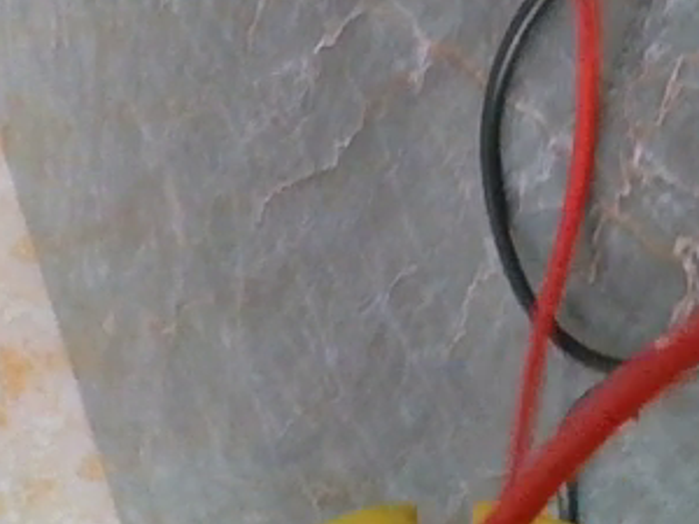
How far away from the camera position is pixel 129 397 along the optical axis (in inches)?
16.73

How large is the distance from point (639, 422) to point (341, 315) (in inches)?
3.73

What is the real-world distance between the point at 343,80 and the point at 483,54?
0.158 ft

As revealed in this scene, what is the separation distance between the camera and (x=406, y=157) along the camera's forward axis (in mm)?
182

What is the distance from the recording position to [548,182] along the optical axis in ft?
0.487

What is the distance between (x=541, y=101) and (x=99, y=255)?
0.969ft

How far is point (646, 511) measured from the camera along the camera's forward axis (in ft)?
0.490

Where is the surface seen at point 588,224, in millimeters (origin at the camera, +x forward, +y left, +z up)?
(143, -38, 6)

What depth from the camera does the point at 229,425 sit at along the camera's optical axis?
0.318 meters

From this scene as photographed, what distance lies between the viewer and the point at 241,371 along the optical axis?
29.5 cm

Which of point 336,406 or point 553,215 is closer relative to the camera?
point 553,215

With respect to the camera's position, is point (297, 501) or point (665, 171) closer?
point (665, 171)

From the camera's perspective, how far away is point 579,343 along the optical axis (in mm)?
151

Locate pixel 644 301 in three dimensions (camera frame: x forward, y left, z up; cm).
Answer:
(13.7, -4.5, -0.6)

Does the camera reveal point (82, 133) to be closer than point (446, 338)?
No

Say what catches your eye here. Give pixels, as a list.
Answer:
- black wire (495, 152)

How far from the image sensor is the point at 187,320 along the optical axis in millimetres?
325

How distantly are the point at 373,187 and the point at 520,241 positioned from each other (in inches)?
1.83
